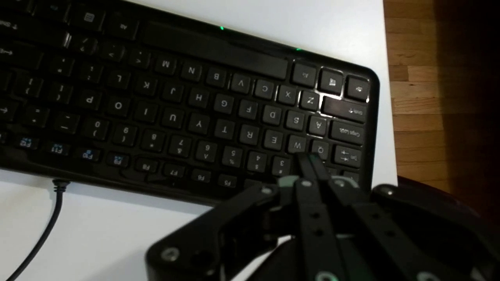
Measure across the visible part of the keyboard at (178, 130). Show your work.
Physical size ≈ 13.6 cm
Edges: (168, 197), (197, 21)
Size in the image = √((197 − 168)² + (197 − 21)²) = 178 px
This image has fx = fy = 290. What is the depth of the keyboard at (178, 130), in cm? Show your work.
Distance = focal length × physical size ÷ size in the image = 290 × 13.6 ÷ 178 = 22.2 cm
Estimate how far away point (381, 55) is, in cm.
26.1
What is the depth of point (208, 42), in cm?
22.0
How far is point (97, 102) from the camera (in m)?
0.198
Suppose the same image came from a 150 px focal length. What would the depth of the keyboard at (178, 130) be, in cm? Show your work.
Distance = focal length × physical size ÷ size in the image = 150 × 13.6 ÷ 178 = 11.5 cm
